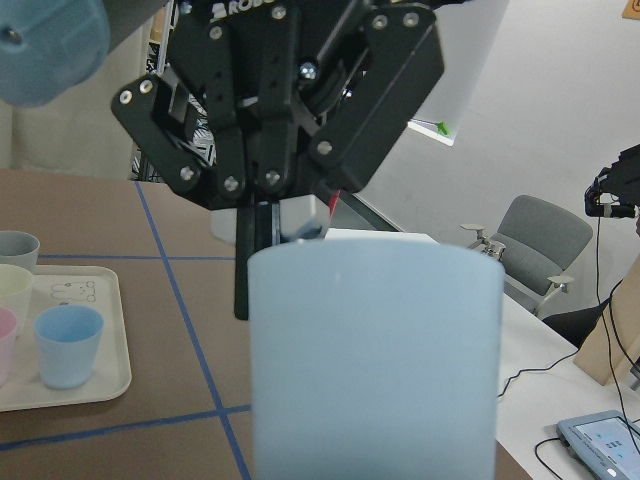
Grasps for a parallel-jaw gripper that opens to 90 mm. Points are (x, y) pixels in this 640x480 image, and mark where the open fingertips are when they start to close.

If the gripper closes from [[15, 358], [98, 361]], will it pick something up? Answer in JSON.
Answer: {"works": false, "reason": "slips"}

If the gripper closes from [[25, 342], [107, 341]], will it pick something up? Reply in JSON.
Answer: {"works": true}

